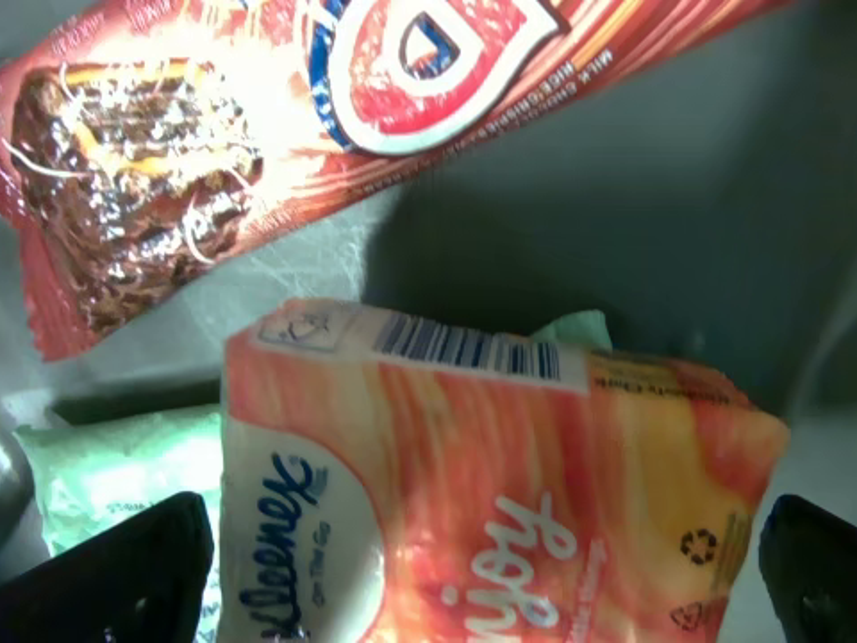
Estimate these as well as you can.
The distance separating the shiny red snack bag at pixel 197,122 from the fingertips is 77 mm.
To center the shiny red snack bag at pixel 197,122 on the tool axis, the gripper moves 42 mm to the left and 61 mm up.
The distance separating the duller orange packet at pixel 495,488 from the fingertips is 25 mm.
